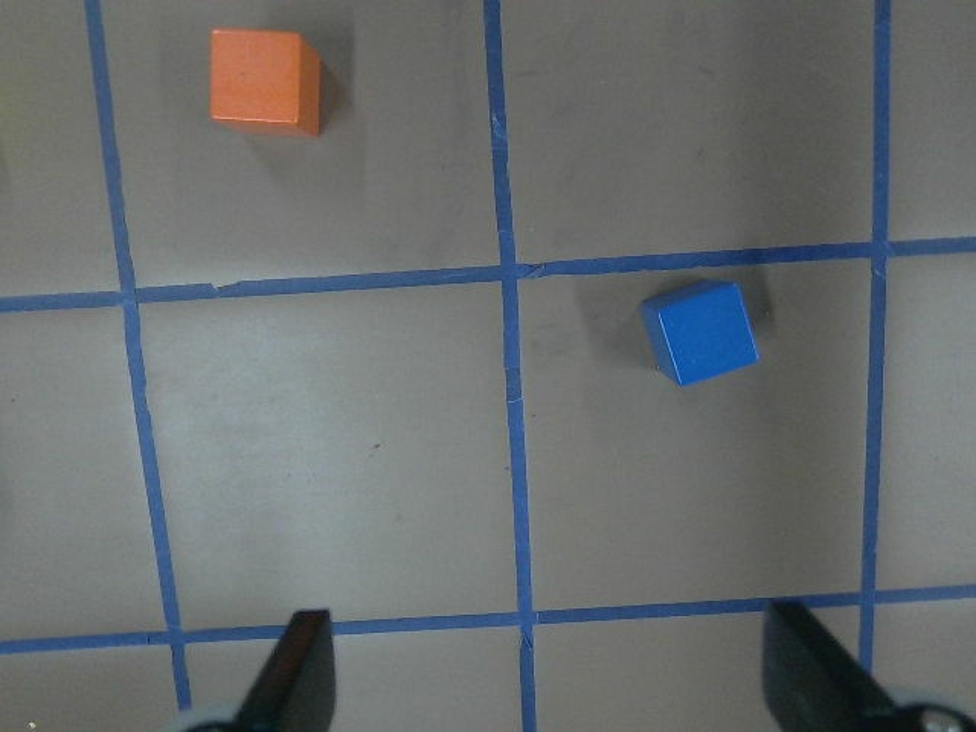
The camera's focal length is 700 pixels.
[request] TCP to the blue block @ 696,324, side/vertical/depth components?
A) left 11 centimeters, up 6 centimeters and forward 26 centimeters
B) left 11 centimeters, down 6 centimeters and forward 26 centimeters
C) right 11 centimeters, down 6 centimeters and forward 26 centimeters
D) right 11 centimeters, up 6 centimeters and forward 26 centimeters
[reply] D) right 11 centimeters, up 6 centimeters and forward 26 centimeters
